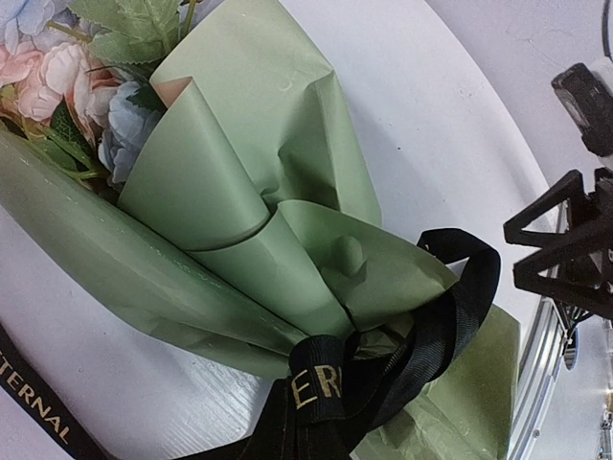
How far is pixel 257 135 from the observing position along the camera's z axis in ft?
0.451

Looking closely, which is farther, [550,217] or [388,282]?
[550,217]

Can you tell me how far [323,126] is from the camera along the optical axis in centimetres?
14.6

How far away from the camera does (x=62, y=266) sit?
102mm

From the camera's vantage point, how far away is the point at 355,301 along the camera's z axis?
140mm

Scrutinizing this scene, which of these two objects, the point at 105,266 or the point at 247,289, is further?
the point at 247,289

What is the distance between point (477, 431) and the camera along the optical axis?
6.43 inches

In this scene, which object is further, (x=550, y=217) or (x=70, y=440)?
(x=550, y=217)

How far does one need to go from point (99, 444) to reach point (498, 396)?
0.236m

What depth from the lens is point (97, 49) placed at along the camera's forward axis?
11.2 centimetres

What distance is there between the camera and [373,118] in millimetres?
287

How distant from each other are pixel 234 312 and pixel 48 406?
0.383ft

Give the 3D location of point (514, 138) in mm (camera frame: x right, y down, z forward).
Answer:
(374, -148, 466)

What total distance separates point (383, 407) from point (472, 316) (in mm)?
63

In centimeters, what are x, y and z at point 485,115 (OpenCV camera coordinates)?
(28.7, -16.7, 42.6)

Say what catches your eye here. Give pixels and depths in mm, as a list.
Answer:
- flowers [56,67]: 110 mm

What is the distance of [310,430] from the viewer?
0.209 feet

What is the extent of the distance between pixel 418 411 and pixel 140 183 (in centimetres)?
16.0
